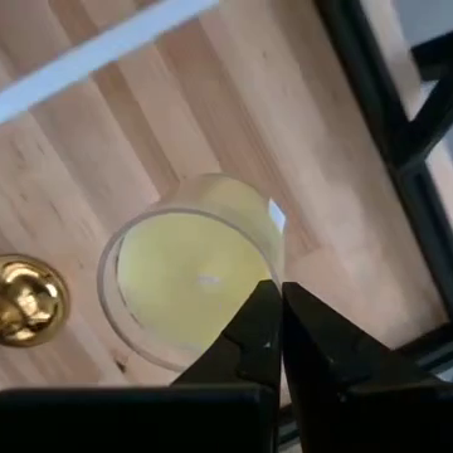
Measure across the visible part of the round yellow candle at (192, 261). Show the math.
True size ~ 3.9 cm
Edges: (138, 322), (225, 225)
Apparent size = sqrt((225 - 138)**2 + (322 - 225)**2) = 130 px
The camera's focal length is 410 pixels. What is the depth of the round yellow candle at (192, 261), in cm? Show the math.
Depth = focal length * true size / apparent size = 410 * 3.9 / 130 = 12.3 cm
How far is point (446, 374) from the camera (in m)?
0.298
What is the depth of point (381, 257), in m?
0.291
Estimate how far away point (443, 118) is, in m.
0.235
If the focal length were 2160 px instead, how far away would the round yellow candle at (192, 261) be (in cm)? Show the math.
Depth = focal length * true size / apparent size = 2160 * 3.9 / 130 = 64.8 cm
